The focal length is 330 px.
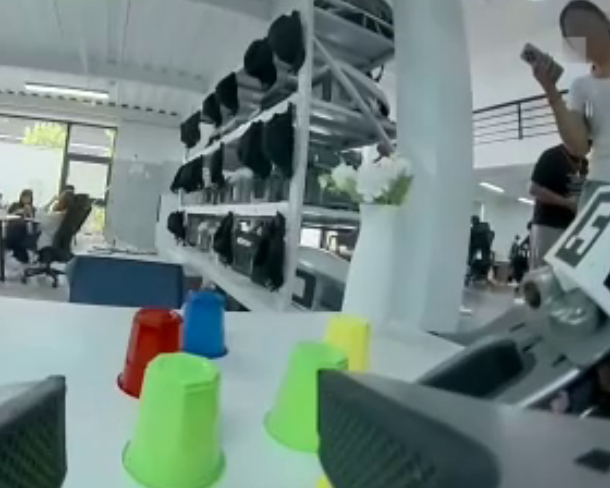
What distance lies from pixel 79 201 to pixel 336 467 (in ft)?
12.240

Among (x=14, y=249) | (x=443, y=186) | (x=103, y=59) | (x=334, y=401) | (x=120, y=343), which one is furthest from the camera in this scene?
(x=103, y=59)

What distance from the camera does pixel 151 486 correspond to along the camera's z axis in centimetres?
17.2

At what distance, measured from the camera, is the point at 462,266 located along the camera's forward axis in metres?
1.374

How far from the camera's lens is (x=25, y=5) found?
6.182ft

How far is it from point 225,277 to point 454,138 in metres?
1.267

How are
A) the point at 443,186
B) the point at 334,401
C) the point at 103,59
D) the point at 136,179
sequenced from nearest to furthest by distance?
the point at 334,401 → the point at 443,186 → the point at 103,59 → the point at 136,179

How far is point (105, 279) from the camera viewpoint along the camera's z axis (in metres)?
1.596

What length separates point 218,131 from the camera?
6.940ft

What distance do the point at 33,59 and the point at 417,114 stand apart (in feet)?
14.284

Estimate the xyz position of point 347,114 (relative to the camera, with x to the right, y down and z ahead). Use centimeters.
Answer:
(19.2, -52.5, 133.9)

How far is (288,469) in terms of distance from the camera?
231mm

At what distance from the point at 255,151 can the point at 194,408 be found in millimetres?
1300

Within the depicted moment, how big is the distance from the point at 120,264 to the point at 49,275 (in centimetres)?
245.4

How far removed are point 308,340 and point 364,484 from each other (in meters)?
0.480

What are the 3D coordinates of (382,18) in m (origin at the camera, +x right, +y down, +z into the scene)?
(0.415, -1.012, 1.379)

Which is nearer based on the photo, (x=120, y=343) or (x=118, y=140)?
(x=120, y=343)

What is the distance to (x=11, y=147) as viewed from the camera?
10.816ft

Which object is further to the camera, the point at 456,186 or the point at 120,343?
the point at 456,186

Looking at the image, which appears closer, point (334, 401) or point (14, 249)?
point (334, 401)

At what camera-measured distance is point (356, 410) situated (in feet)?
0.275

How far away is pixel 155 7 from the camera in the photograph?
7.833 ft

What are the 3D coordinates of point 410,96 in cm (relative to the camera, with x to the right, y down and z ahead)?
(46.0, -58.9, 133.1)
